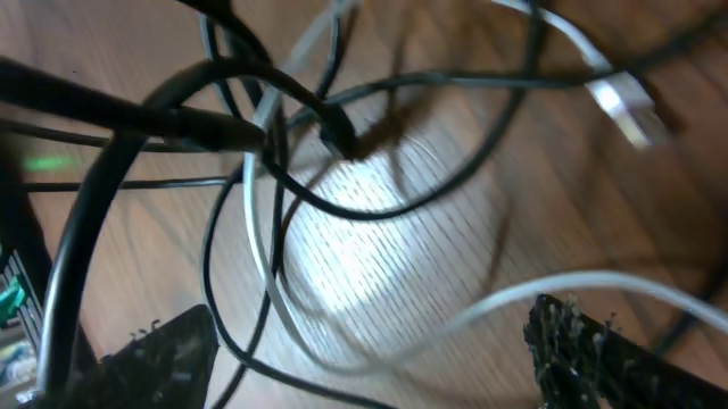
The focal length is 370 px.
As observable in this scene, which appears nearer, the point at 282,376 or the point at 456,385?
the point at 456,385

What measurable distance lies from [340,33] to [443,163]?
76mm

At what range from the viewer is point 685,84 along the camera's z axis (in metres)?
0.11

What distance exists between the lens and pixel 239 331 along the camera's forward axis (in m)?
0.23

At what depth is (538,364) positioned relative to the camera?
88 mm

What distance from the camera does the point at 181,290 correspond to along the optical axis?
0.843ft

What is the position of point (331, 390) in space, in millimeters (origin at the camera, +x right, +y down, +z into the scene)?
(-16, 102, 199)

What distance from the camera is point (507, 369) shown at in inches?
5.90

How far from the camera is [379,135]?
0.539 ft

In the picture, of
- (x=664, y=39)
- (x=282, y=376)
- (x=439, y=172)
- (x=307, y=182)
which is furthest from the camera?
(x=282, y=376)

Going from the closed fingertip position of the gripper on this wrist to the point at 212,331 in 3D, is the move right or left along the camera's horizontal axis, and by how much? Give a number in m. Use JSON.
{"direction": "left", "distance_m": 0.040}

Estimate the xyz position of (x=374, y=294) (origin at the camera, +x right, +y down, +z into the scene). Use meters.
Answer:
(0.007, 0.044, 0.177)

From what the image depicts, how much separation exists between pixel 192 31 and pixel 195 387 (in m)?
0.20

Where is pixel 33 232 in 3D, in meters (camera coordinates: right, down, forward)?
(-0.324, 0.029, 0.362)

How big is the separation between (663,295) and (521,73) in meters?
0.09

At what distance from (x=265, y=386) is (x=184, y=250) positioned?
103 millimetres

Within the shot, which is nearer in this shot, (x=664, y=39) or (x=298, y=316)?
(x=664, y=39)

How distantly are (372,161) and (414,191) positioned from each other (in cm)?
2.4

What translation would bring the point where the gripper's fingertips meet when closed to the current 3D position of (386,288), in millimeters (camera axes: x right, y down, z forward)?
(12, 5, 79)

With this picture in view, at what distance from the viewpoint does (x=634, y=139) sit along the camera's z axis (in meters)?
0.12

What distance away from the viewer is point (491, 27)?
5.34 inches

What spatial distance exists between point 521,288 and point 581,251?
0.084 feet

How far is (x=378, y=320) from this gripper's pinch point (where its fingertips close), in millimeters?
87

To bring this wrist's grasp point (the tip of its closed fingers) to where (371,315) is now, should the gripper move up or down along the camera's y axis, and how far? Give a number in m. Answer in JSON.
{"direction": "down", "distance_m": 0.020}

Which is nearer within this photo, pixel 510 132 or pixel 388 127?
pixel 510 132

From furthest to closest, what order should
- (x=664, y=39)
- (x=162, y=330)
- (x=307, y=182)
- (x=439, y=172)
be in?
1. (x=307, y=182)
2. (x=439, y=172)
3. (x=664, y=39)
4. (x=162, y=330)

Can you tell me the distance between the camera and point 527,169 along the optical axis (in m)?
0.14
